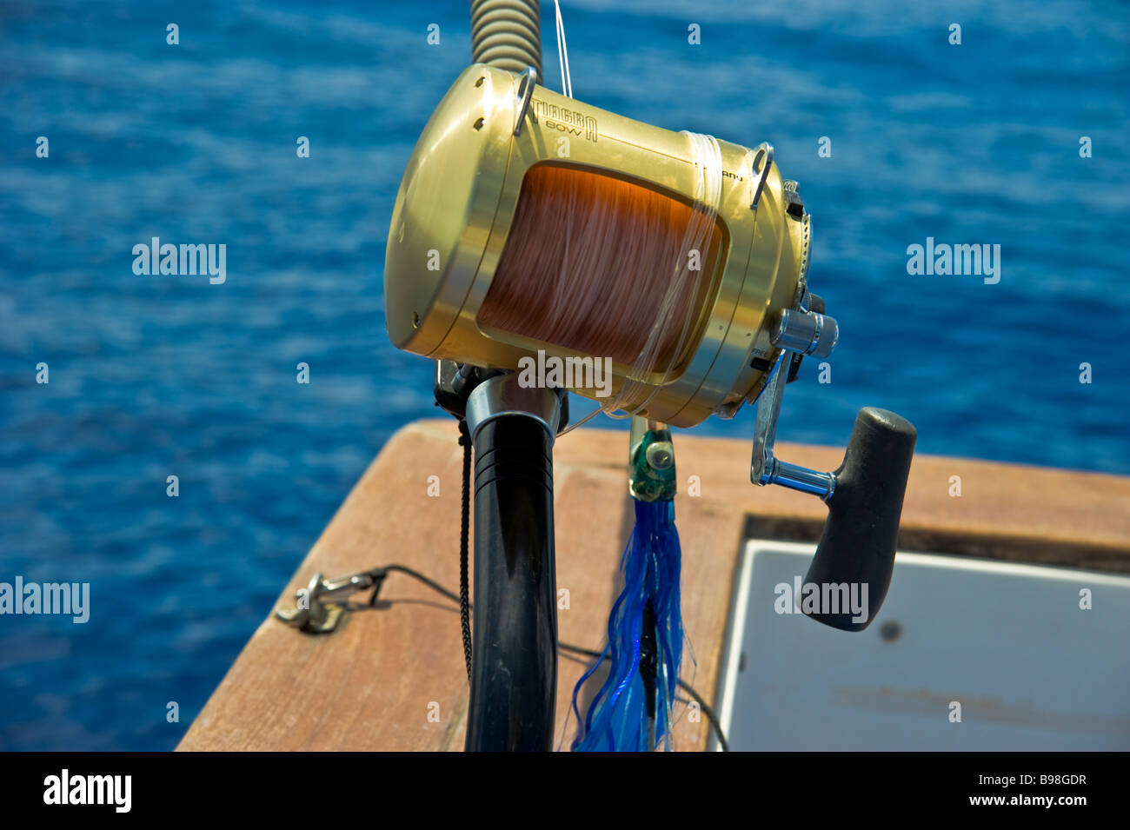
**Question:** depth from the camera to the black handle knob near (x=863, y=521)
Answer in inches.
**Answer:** 26.6 inches

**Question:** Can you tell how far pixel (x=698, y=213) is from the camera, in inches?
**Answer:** 26.2 inches

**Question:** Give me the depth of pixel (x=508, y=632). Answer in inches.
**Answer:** 23.9 inches

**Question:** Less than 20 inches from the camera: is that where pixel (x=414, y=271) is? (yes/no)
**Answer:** no

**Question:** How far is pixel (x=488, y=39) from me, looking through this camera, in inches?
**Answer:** 28.4 inches

